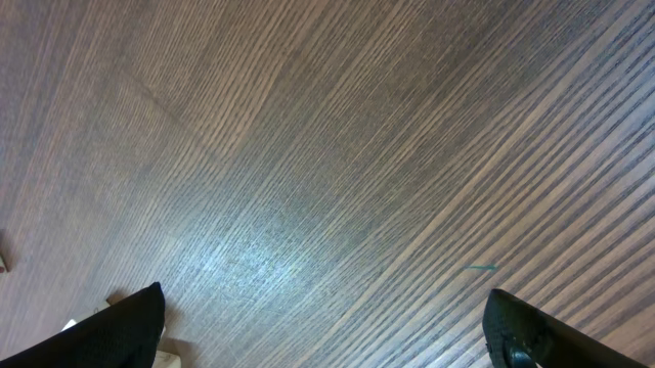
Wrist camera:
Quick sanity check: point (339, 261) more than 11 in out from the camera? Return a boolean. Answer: False
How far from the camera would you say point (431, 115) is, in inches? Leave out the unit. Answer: 6.9
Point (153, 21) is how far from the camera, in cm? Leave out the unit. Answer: 21.0
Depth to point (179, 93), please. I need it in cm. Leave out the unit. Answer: 21.6
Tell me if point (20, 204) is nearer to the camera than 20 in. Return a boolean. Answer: True
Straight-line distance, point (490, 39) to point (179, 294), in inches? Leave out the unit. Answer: 10.4
